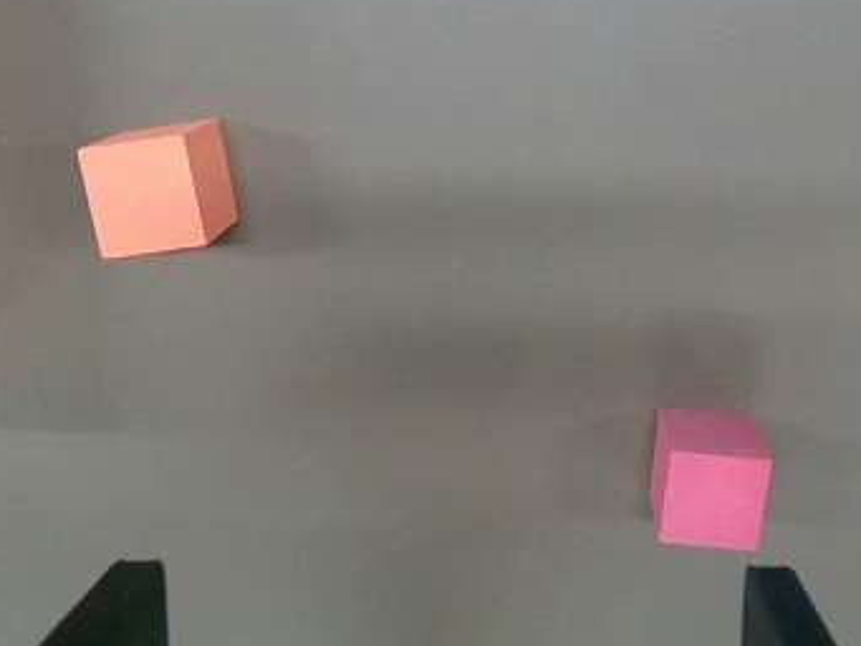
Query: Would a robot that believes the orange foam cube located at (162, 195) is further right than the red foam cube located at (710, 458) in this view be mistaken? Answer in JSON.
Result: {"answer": "yes"}
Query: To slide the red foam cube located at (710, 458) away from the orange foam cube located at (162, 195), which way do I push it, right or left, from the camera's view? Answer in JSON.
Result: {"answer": "right"}
